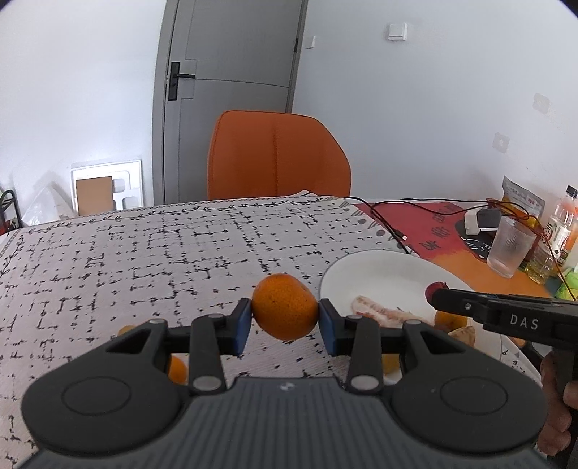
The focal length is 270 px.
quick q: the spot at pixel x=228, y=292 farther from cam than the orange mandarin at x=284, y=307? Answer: Yes.
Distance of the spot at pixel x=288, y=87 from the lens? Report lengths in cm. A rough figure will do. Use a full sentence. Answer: Looking through the camera, the spot at pixel x=288, y=87 is about 156 centimeters away.
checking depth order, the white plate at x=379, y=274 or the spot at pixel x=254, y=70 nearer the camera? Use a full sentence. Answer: Looking at the white plate at x=379, y=274 and the spot at pixel x=254, y=70, what sits nearer the lens is the white plate at x=379, y=274.
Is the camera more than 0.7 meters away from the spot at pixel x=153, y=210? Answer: No.
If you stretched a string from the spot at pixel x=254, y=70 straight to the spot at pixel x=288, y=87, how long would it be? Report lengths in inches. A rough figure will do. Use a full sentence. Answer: The vector from the spot at pixel x=254, y=70 to the spot at pixel x=288, y=87 has a length of 10 inches.
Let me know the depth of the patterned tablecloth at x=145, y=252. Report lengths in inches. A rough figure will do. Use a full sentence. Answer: From the lens, the patterned tablecloth at x=145, y=252 is about 12 inches away.
